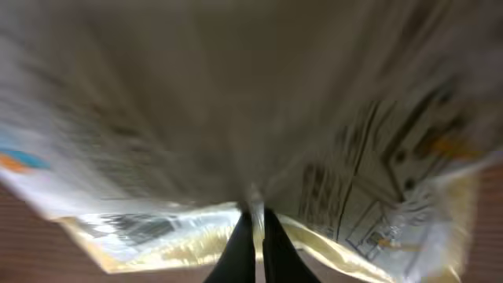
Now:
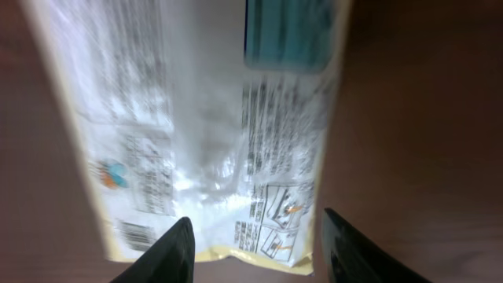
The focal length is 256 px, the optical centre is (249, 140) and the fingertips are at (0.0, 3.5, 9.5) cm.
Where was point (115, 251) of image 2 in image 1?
[101, 259]
